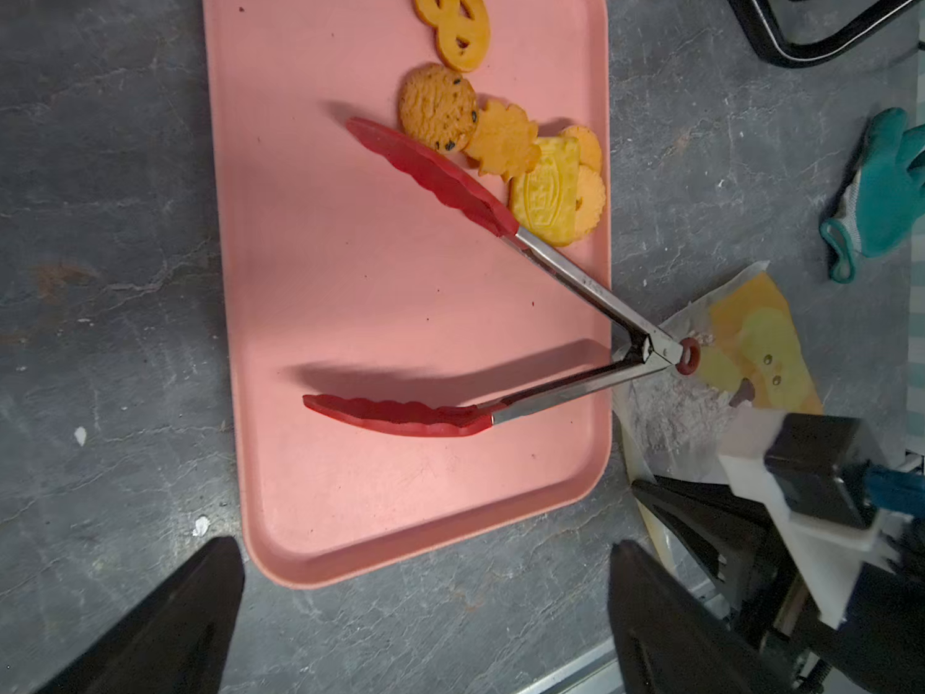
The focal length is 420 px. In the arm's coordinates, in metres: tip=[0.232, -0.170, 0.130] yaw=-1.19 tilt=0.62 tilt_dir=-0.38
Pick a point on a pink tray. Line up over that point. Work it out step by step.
Pink tray: at (334, 482)
Where the gripper would land: (313, 433)
Error right in the image ~ 0.011 m
Error up in the image ~ -0.025 m
Image right, in the arm's axes = (cos(yaw), sin(yaw)) = (cos(-1.19), sin(-1.19)) = (0.372, -0.928)
Image up, in the arm's axes = (-sin(yaw), cos(yaw)) = (0.928, 0.372)
Move = error right * image right + error up * image up = 0.011 * (0.372, -0.928) + (-0.025) * (0.928, 0.372) = (-0.019, -0.020) m
New position = tip + move = (0.232, -0.170) + (-0.019, -0.020) = (0.213, -0.190) m
Distance to move = sqrt((-0.019)**2 + (-0.020)**2) = 0.028 m
Already lined up (within 0.02 m)? 0.028 >= 0.02, so no
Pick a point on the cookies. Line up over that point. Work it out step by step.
Cookies: at (439, 107)
Where the gripper would land: (313, 433)
Error right in the image ~ 0.061 m
Error up in the image ~ 0.148 m
Image right, in the arm's axes = (cos(yaw), sin(yaw)) = (cos(-1.19), sin(-1.19)) = (0.372, -0.928)
Image up, in the arm's axes = (-sin(yaw), cos(yaw)) = (0.928, 0.372)
Move = error right * image right + error up * image up = 0.061 * (0.372, -0.928) + 0.148 * (0.928, 0.372) = (0.160, -0.002) m
New position = tip + move = (0.232, -0.170) + (0.160, -0.002) = (0.392, -0.172) m
Distance to move = sqrt(0.160**2 + (-0.002)**2) = 0.160 m
Already lined up (within 0.02 m)? 0.160 >= 0.02, so no
